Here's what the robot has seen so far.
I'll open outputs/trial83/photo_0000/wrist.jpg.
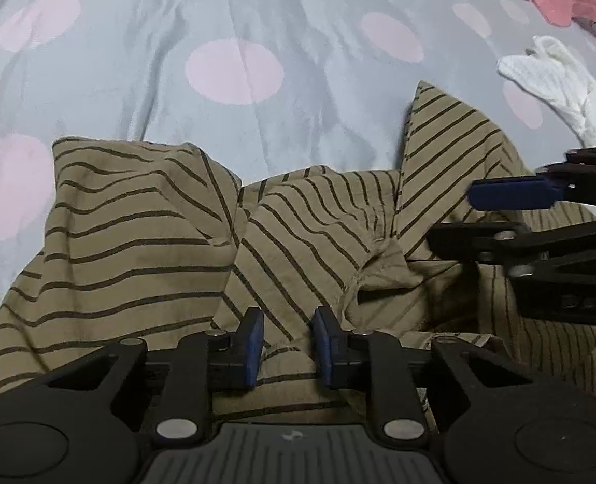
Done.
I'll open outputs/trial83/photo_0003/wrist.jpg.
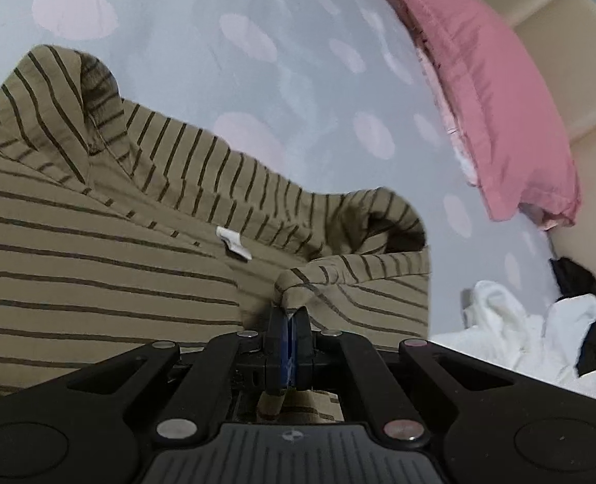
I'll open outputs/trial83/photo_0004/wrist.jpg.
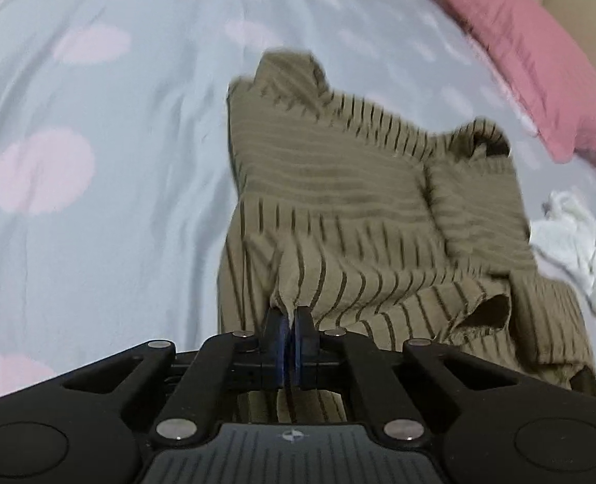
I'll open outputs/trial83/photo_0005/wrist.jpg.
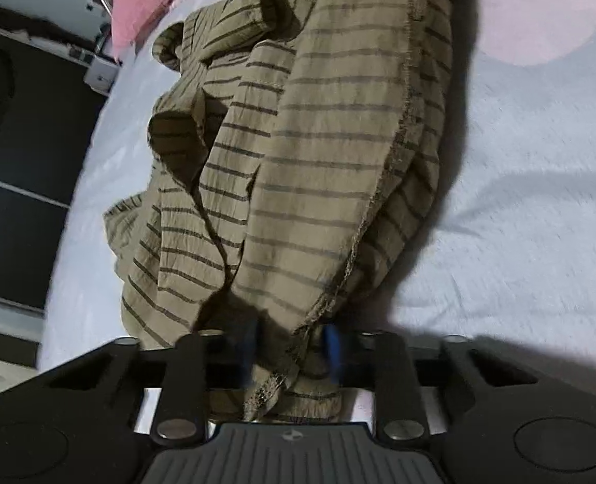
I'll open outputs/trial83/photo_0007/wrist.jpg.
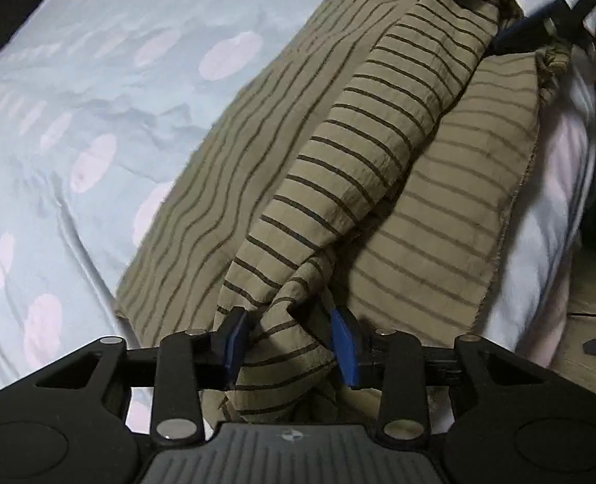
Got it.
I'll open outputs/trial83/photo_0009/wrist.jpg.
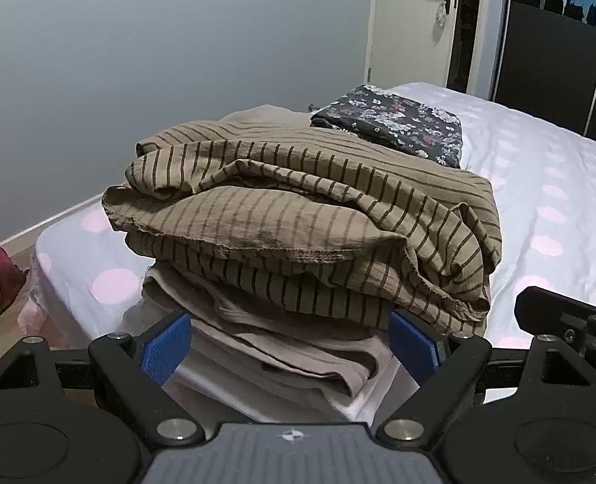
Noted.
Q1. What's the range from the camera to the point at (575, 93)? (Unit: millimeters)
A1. ~1755 millimeters

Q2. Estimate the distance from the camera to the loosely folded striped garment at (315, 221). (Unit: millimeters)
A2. ~212 millimeters

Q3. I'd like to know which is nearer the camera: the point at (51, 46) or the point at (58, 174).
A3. The point at (51, 46)

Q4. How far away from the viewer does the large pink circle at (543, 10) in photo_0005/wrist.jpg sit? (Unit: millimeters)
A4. ~109 millimeters

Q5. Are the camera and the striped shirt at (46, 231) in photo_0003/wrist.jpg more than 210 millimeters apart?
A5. No

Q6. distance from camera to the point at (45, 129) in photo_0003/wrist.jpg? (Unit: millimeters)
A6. ~142 millimeters

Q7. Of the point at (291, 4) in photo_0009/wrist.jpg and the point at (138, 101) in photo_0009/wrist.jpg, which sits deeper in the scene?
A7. The point at (291, 4) in photo_0009/wrist.jpg

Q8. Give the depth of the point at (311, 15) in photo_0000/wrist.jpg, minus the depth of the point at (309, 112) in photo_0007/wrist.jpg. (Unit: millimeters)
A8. 113 millimeters

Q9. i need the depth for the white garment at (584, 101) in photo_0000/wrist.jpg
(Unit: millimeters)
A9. ~397 millimeters

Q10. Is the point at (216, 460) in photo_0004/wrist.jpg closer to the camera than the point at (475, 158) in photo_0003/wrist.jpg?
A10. Yes

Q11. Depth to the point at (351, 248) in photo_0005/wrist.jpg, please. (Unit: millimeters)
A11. ~116 millimeters

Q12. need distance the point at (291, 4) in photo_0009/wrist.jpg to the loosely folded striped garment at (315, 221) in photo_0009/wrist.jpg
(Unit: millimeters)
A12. ~1921 millimeters

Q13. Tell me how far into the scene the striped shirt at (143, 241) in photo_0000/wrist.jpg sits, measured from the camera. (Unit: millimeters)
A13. ~157 millimeters

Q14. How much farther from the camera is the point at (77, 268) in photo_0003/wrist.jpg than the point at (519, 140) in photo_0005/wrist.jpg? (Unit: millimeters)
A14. 21 millimeters

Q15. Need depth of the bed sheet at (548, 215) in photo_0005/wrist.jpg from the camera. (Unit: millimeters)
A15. ~101 millimeters

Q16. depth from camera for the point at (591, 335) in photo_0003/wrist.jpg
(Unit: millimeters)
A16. ~628 millimeters

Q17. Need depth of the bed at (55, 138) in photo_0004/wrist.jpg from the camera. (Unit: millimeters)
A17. ~209 millimeters

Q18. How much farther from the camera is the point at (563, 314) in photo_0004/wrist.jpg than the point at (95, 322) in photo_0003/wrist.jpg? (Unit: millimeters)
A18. 91 millimeters

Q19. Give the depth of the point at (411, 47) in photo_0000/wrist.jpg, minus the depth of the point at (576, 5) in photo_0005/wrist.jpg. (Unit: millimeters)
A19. 238 millimeters

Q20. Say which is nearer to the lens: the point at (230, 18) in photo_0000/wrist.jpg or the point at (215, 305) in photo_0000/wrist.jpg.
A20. The point at (215, 305) in photo_0000/wrist.jpg

